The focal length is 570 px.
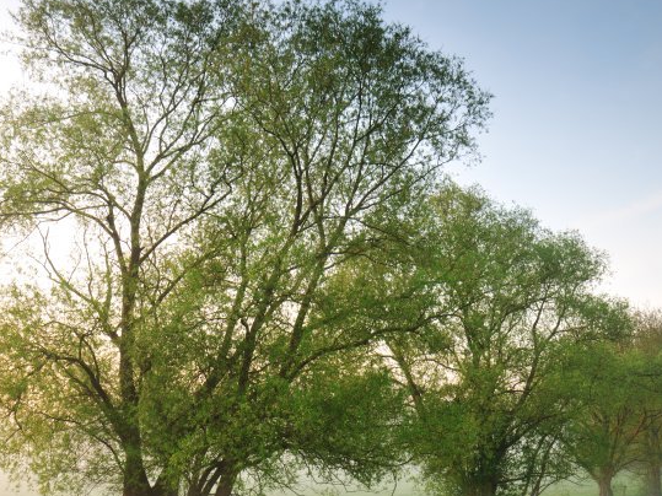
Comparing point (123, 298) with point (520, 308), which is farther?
point (520, 308)

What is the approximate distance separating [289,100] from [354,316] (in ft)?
32.4

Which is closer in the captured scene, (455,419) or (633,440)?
(455,419)

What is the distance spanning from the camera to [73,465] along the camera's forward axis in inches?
937

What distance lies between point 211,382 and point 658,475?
48579 millimetres

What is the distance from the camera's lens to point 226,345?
21.9m

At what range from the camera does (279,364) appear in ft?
73.2

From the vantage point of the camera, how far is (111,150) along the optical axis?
26423 millimetres

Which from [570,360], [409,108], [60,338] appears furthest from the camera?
[570,360]

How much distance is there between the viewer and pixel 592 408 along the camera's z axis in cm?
4186

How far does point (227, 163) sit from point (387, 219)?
7.59 m

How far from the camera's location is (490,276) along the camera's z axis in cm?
3282

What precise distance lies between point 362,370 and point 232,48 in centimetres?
1559

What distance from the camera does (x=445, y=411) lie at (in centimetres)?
2564

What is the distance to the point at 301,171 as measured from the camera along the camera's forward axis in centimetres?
2656

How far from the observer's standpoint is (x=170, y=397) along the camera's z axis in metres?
20.7

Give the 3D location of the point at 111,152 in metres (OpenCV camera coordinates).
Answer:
(-9.75, -4.21, 26.37)

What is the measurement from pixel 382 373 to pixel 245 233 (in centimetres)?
815

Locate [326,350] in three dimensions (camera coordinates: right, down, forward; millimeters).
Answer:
(-179, 4060, 22591)

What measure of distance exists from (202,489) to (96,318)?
867 centimetres

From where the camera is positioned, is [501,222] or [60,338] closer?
[60,338]

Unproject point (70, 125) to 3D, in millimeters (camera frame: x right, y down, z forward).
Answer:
(-11425, -5355, 26231)

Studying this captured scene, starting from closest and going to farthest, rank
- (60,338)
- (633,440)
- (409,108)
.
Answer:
(60,338)
(409,108)
(633,440)
